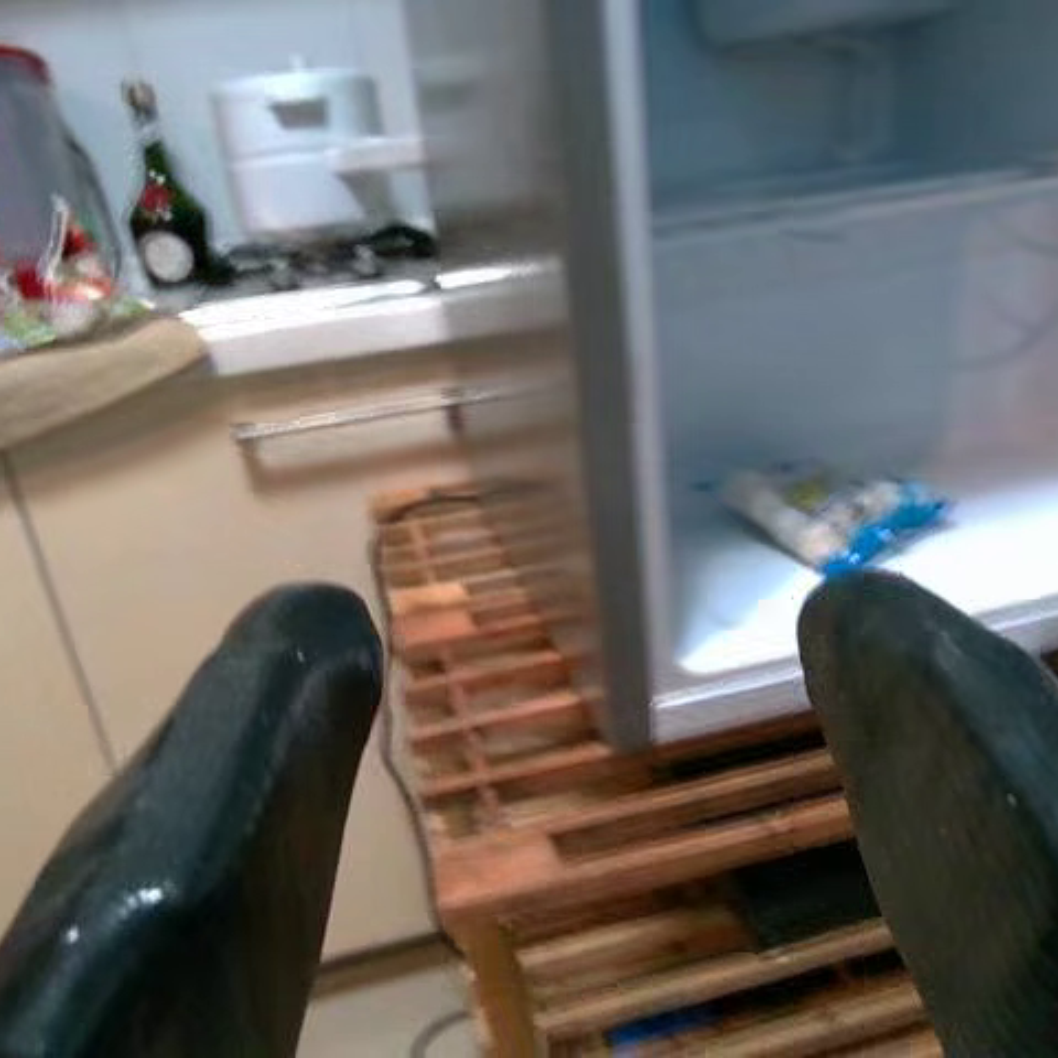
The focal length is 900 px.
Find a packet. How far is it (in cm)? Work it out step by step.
Location: (834, 514)
Opposite edges: (726, 505), (922, 536)
Span in pixels = √((922 - 726)² + (536 - 505)²) = 198 px
True span ≈ 11.4 cm
Depth = focal length × true span / span in pixels = 900 × 11.4 / 198 = 51.8 cm
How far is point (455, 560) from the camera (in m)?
0.671
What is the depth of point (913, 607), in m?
0.086
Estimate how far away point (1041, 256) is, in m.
0.581
